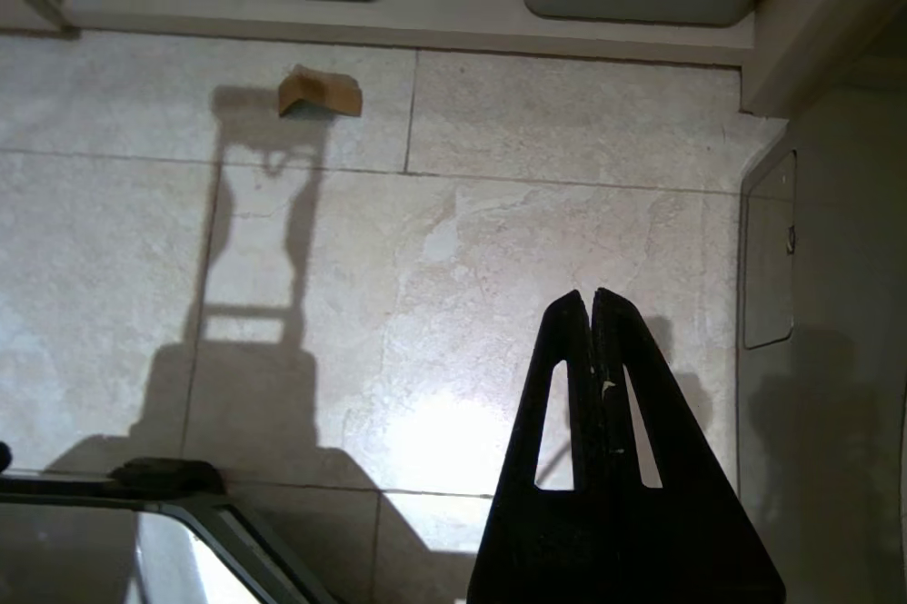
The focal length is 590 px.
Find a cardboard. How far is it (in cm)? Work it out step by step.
Position in the image: (330, 89)
Edge pixels: (278, 90), (361, 90)
Apparent size = 361 - 278 = 83 px
True size ≈ 8.4 cm
Depth = focal length · true size / apparent size = 590 · 8.4 / 83 = 59.7 cm
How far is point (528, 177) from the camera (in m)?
0.631
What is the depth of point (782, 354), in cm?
48.5
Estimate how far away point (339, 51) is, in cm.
64.3
